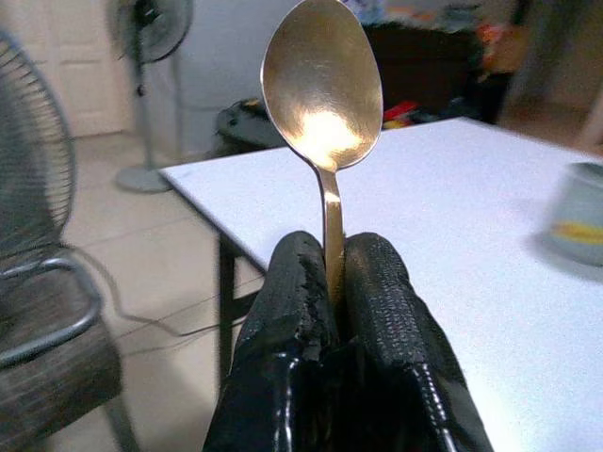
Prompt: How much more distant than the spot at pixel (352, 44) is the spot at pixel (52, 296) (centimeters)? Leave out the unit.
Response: 49.2

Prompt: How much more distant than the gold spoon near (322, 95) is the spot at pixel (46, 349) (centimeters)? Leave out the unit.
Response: 41.3

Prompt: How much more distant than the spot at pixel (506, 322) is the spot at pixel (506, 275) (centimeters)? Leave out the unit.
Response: 5.3

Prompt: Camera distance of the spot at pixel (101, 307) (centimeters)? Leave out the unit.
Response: 60.8

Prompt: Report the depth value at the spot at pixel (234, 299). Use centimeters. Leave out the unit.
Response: 54.2

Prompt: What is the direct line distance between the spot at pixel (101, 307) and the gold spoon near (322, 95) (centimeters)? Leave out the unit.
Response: 61.4

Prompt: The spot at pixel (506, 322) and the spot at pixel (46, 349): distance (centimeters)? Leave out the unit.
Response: 58.1

